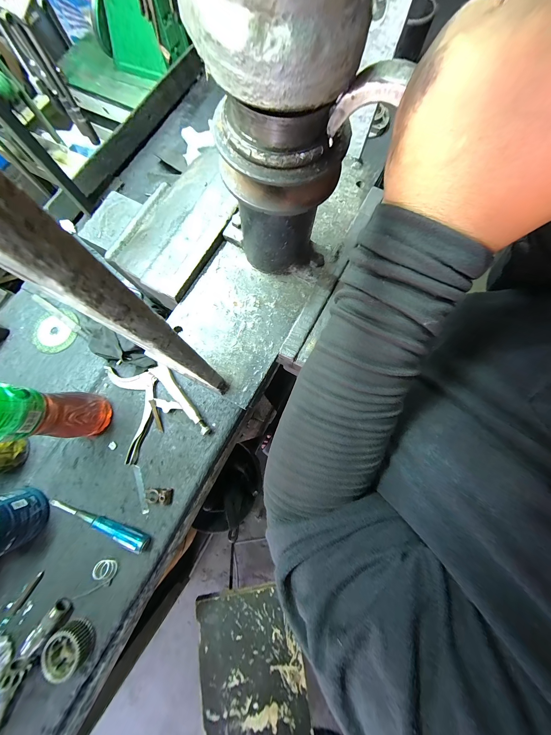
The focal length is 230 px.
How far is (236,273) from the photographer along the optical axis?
0.232 metres

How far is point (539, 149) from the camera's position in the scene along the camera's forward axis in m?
0.079

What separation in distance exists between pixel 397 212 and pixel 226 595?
3.089 ft

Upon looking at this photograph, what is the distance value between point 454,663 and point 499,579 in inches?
1.51

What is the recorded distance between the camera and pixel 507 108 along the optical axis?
0.250ft

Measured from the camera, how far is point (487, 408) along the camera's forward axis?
15.0cm

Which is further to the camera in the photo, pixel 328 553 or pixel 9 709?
pixel 9 709

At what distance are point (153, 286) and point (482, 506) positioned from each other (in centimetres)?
28.6

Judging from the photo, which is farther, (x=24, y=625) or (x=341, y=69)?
(x=24, y=625)

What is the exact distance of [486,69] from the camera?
74mm

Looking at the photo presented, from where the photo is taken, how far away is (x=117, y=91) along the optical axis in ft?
2.350

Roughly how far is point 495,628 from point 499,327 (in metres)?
0.173

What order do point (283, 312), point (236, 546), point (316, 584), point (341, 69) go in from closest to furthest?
point (341, 69) → point (316, 584) → point (283, 312) → point (236, 546)

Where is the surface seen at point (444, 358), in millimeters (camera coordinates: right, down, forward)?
(146, -8, 202)

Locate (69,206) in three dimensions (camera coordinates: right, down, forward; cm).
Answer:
(-46.7, -36.4, 53.1)

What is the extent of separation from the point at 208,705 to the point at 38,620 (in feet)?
2.005

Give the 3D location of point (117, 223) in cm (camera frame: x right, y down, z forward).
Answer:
(-25.7, -23.4, 38.1)

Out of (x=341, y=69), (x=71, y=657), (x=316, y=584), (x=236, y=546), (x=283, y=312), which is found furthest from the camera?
(x=236, y=546)

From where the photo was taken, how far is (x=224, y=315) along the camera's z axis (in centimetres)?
22.1

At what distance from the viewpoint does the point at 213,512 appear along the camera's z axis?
2.662 feet

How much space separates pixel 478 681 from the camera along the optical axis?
0.092 m

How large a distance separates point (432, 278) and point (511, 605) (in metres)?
0.145

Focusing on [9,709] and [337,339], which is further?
[9,709]
